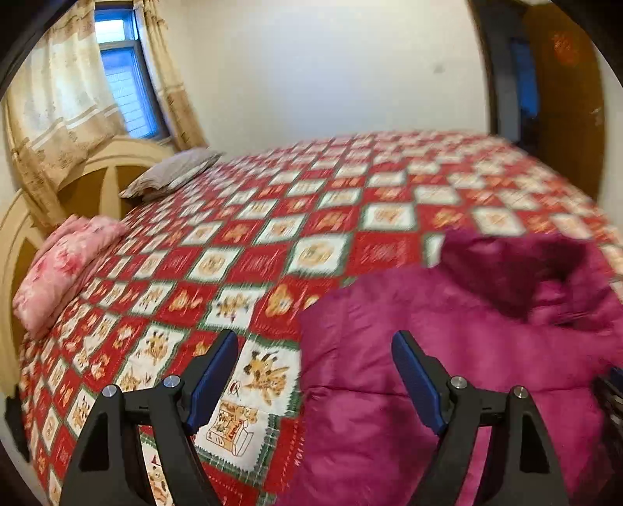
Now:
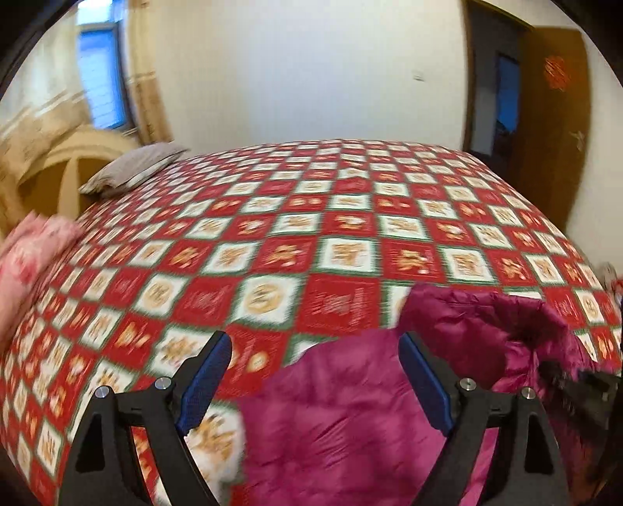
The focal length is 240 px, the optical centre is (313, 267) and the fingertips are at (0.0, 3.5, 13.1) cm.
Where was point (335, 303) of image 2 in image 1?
[381, 252]
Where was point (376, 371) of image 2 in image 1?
[422, 294]
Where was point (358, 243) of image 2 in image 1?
[397, 208]
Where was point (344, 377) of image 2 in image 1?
[393, 300]
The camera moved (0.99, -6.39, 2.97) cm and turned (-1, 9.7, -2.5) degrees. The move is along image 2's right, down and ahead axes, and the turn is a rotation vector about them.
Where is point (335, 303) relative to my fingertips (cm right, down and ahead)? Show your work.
Same point in image 1: (381, 252)
Lens distortion: small
With the camera's turn undone = (381, 252) rotated by (1, -9.7, 2.5) degrees = (339, 250)
Shift in y = 250 - 303 = -53 px
Pixels from centre = 250 - 267 = -17 px
Depth = (focal length × move down - pixels from centre × move ahead) / shift = (240 × (-6.39) - (-17) × 2.97) / (-53) = (-1533.6 - (-50.49)) / (-53) = -1483.11 / (-53) = 28.0 cm
Right of the camera = (x - centre x) × depth / focal length = (335 - 313) × 28.0 / 240 = 2.6 cm
Down from the camera = (y - centre y) × depth / focal length = (303 - 267) × 28.0 / 240 = 4.2 cm
Offset = (right, down, depth) - fingertips = (2.6, 4.2, 28.0) - (0.0, 3.5, 13.1) = (2.6, 0.7, 14.9) cm
Between the fingers? no
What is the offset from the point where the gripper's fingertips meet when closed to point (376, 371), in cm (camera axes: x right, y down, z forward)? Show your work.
Same point in image 1: (422, 294)
Lens distortion: too large to triangulate
Estimated depth ≈ 18.0 cm
Right of the camera ≈ 5.2 cm
Down from the camera ≈ 8.6 cm
Offset = (right, down, depth) - fingertips = (5.2, 8.6, 18.0) - (0.0, 3.5, 13.1) = (5.2, 5.1, 4.9) cm
Between the fingers? no
